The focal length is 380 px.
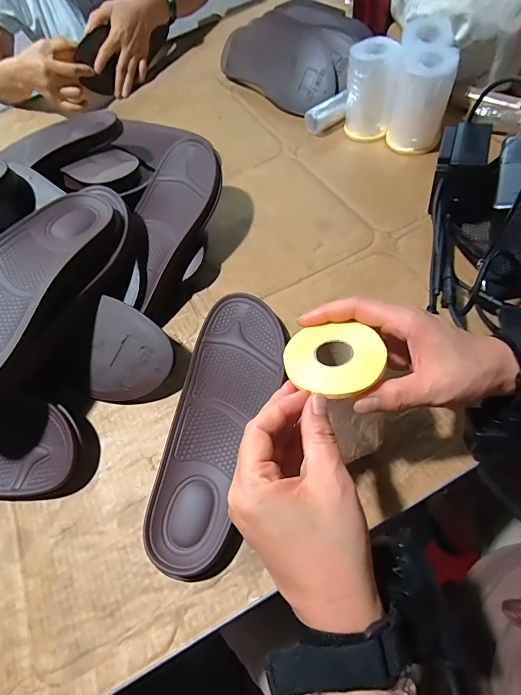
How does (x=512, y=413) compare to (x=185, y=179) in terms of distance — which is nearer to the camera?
(x=512, y=413)

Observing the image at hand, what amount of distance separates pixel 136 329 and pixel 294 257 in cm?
20.9

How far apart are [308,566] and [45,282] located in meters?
0.337

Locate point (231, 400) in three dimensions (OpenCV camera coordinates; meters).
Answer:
(-0.029, 0.052, 0.371)

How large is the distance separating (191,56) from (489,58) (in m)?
0.559

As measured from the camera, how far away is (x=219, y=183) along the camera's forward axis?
46.2cm

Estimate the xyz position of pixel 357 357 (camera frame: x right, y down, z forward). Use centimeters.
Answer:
(6.8, 0.7, 26.7)

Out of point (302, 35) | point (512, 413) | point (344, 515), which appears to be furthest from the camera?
point (302, 35)

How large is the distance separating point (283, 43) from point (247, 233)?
384mm

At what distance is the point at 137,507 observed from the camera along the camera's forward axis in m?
0.344

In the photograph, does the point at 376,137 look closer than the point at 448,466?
No

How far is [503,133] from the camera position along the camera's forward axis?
520 mm

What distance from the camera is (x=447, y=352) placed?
26.3 centimetres

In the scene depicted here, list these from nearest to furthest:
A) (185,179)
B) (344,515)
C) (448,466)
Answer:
(344,515) → (448,466) → (185,179)

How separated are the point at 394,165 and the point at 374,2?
40.0cm

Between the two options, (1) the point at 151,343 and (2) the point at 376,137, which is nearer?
(1) the point at 151,343

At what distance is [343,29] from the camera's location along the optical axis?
58.5cm

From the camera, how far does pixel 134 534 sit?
33.4 centimetres

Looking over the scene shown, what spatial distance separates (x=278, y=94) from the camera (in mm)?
643

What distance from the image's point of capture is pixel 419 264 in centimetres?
43.6

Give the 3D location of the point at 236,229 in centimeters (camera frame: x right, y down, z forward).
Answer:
(-3.2, -15.9, 51.3)

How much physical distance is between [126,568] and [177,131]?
617 mm

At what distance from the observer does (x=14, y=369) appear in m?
0.371
